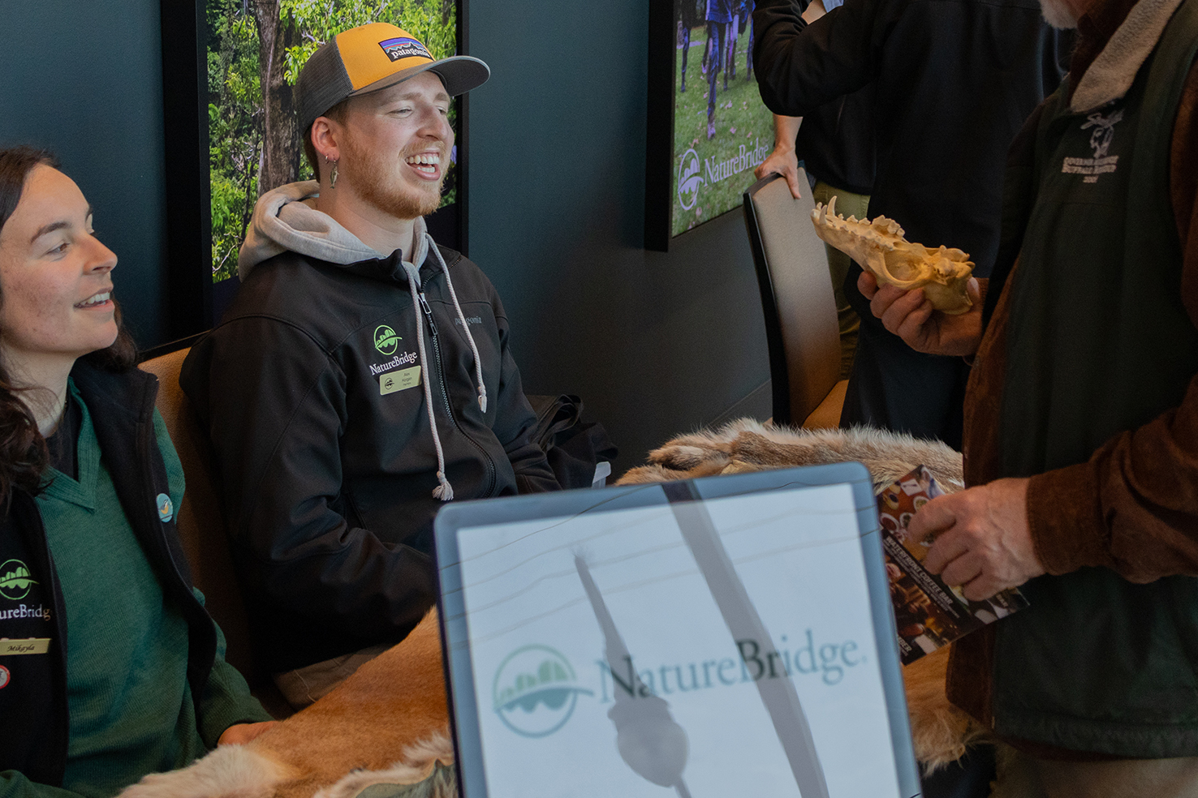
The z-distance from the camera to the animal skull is 6 ft.
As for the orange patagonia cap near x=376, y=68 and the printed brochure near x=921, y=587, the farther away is the orange patagonia cap.
